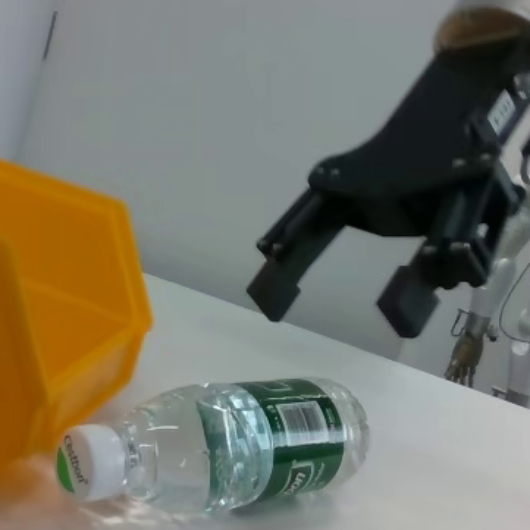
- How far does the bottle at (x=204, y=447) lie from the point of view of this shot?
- The depth is 41.4 cm.
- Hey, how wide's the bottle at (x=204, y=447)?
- About 5.9 cm, judging by the image.
